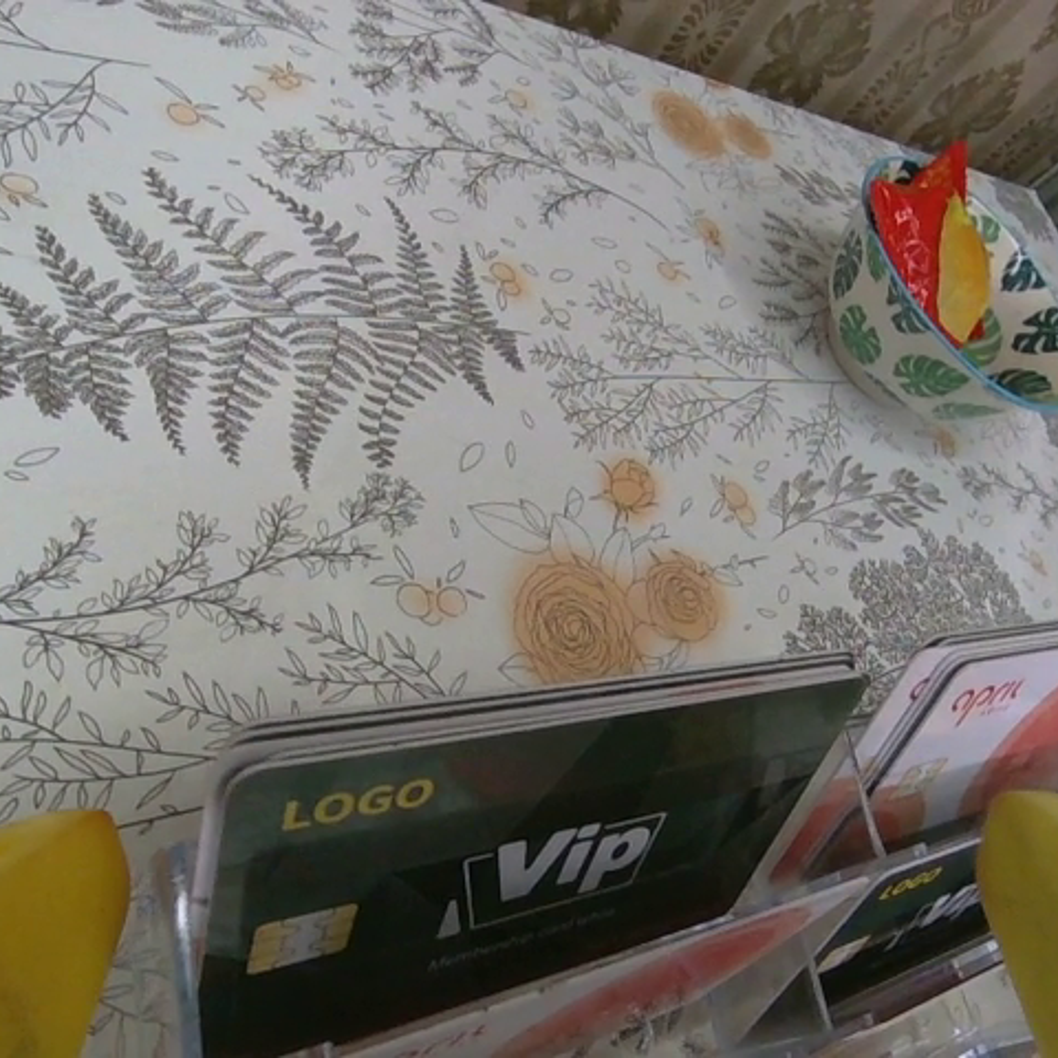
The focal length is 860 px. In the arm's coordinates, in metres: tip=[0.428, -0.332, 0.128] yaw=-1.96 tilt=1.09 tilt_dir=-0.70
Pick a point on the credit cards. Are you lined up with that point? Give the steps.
Credit cards: at (527, 849)
Spot straight below the gripper: (525, 854)
Offset right in the image ~ 0.003 m
Offset up in the image ~ 0.001 m
Image right, in the arm's axes = (cos(yaw), sin(yaw)) = (cos(-1.96), sin(-1.96)) = (-0.379, -0.925)
Image up, in the arm's axes = (-sin(yaw), cos(yaw)) = (0.925, -0.379)
Move = offset right * image right + offset up * image up = 0.003 * (-0.379, -0.925) + 0.001 * (0.925, -0.379) = (0.000, -0.003) m
Goal = tip + move = (0.428, -0.332) + (0.000, -0.003) = (0.428, -0.335) m
Length of the move = sqrt(0.000**2 + (-0.003)**2) = 0.003 m
Lined up (within 0.02 m)? 0.003 < 0.02, so yes
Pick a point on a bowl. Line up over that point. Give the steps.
Bowl: at (880, 353)
Spot straight below the gripper: (525, 854)
Offset right in the image ~ 0.190 m
Offset up in the image ~ 0.210 m
Image right, in the arm's axes = (cos(yaw), sin(yaw)) = (cos(-1.96), sin(-1.96)) = (-0.379, -0.925)
Image up, in the arm's axes = (-sin(yaw), cos(yaw)) = (0.925, -0.379)
Move = offset right * image right + offset up * image up = 0.190 * (-0.379, -0.925) + 0.210 * (0.925, -0.379) = (0.122, -0.255) m
Goal = tip + move = (0.428, -0.332) + (0.122, -0.255) = (0.550, -0.587) m
Length of the move = sqrt(0.122**2 + (-0.255)**2) = 0.283 m
Already lined up (within 0.02 m)? 0.283 >= 0.02, so no
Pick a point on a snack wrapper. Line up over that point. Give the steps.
Snack wrapper: at (935, 243)
Spot straight below the gripper: (525, 854)
Offset right in the image ~ 0.190 m
Offset up in the image ~ 0.239 m
Image right, in the arm's axes = (cos(yaw), sin(yaw)) = (cos(-1.96), sin(-1.96)) = (-0.379, -0.925)
Image up, in the arm's axes = (-sin(yaw), cos(yaw)) = (0.925, -0.379)
Move = offset right * image right + offset up * image up = 0.190 * (-0.379, -0.925) + 0.239 * (0.925, -0.379) = (0.149, -0.266) m
Goal = tip + move = (0.428, -0.332) + (0.149, -0.266) = (0.577, -0.598) m
Length of the move = sqrt(0.149**2 + (-0.266)**2) = 0.305 m
Already lined up (within 0.02 m)? 0.305 >= 0.02, so no
